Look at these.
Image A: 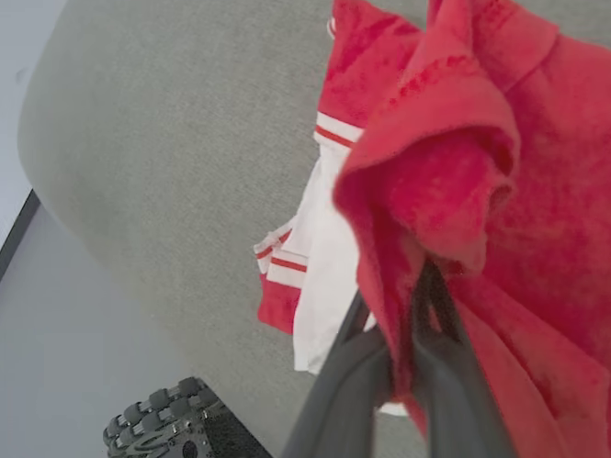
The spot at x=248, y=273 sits 29.3 cm from the camera.
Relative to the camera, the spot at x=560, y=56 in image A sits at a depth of 10.5 cm.
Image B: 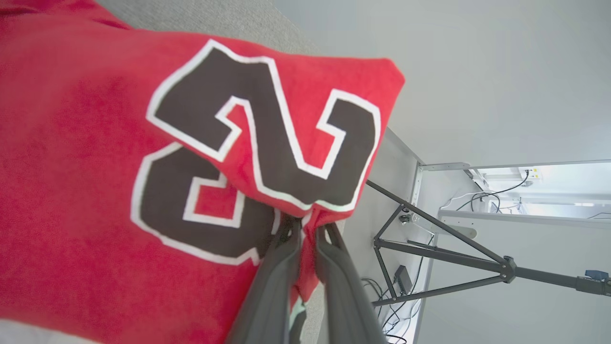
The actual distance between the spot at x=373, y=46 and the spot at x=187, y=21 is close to 45.8 cm.
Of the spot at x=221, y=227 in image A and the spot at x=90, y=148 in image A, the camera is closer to the spot at x=221, y=227 in image A.
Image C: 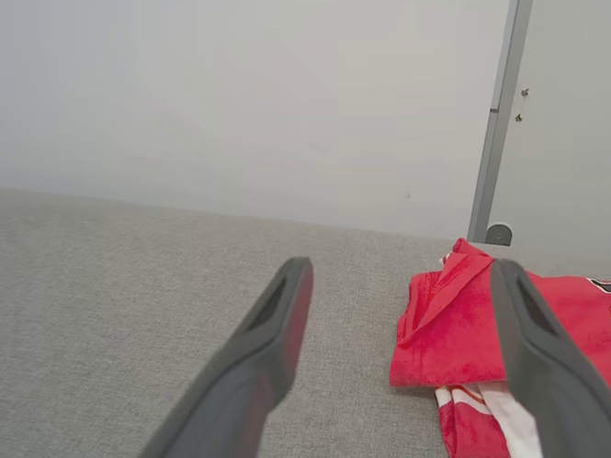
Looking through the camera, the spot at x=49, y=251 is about 42.3 cm away.
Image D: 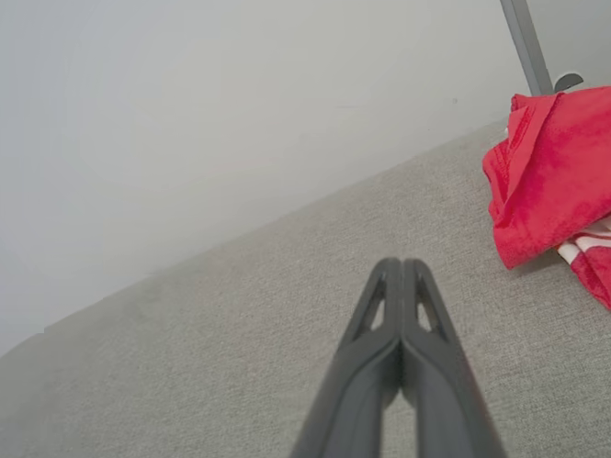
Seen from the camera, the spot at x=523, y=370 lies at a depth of 19.5 cm.
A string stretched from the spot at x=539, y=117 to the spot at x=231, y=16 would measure 41.5 cm.
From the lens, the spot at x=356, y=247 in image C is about 41.9 cm away.
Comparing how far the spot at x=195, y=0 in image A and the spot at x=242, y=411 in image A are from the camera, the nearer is the spot at x=242, y=411 in image A.
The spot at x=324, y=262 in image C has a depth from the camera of 40.0 cm.
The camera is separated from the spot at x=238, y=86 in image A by 31.4 cm.
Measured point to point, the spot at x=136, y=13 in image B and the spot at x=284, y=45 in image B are 12.5 cm apart.
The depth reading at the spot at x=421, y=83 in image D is 56.1 cm.
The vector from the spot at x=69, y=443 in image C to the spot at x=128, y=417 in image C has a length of 2.8 cm.
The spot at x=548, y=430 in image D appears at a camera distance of 17.2 cm.
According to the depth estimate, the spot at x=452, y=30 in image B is 43.9 cm from the camera.
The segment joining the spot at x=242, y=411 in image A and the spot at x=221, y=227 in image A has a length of 11.3 cm.
